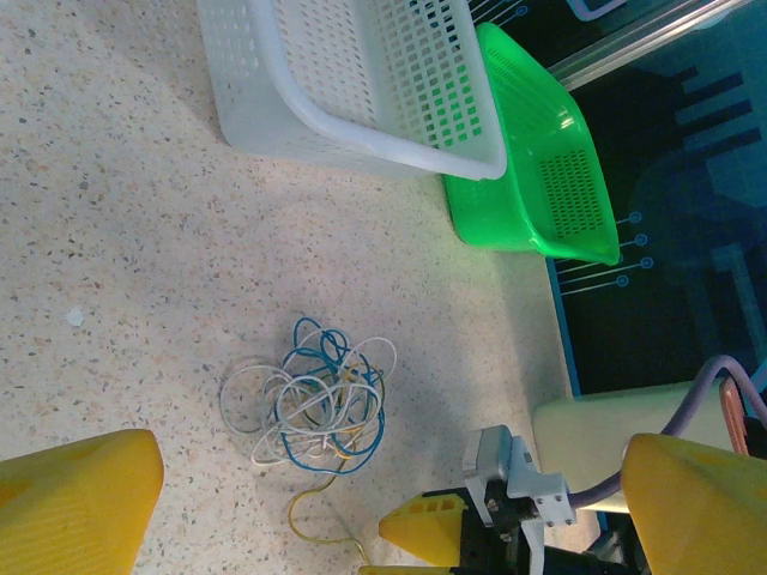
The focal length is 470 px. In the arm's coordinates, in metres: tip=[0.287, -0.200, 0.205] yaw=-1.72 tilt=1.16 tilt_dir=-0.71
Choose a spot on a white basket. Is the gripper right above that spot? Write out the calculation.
White basket: at (374, 86)
Going straight down, the gripper lands at: (61, 471)
Offset right in the picture ≈ 0.178 m
Offset up in the picture ≈ 0.364 m
Picture right, in the arm's axes = (cos(yaw), sin(yaw)) = (cos(-1.72), sin(-1.72)) = (-0.149, -0.989)
Picture up, in the arm's axes = (-sin(yaw), cos(yaw)) = (0.989, -0.149)
Move = offset right * picture right + offset up * picture up = 0.178 * (-0.149, -0.989) + 0.364 * (0.989, -0.149) = (0.333, -0.230) m
Target = tip + move = (0.287, -0.200) + (0.333, -0.230) = (0.620, -0.430) m
Distance to move = sqrt(0.333^2 + (-0.230)^2) = 0.405 m
Lined up (within 0.02 m)? 0.405 >= 0.02, so no
